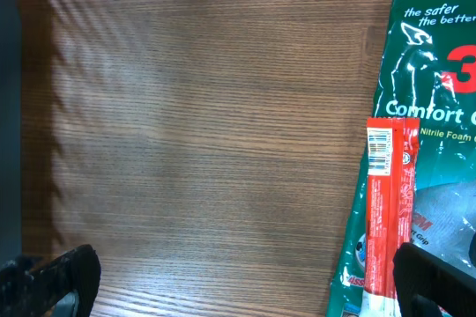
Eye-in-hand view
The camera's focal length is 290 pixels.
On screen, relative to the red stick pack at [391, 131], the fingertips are lower.
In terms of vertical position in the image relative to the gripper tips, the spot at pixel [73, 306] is further down.
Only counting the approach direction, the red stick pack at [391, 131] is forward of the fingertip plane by 10.9 cm.
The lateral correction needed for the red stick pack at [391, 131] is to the right.
